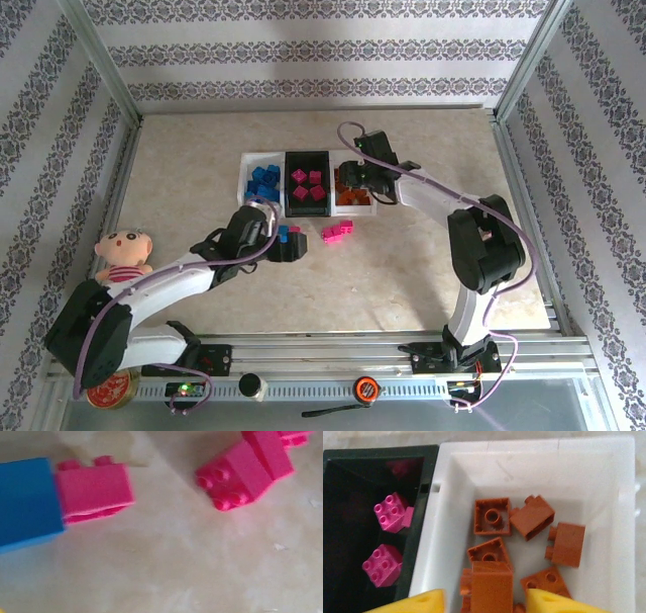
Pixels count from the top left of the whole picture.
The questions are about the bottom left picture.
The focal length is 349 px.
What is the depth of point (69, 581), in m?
0.165
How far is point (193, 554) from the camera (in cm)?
20.0
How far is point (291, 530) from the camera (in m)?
0.240
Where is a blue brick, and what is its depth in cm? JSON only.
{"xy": [0, 506], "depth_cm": 12.9}
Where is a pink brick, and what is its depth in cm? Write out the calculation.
Position in the image: (92, 488)
Endpoints: (58, 495), (129, 480)
Apparent size = √((129 − 58)² + (495 − 480)²) = 73 px
Actual size ≈ 3.1 cm
Depth = focal length × actual size ÷ apparent size = 349 × 3.1 ÷ 73 = 14.8 cm
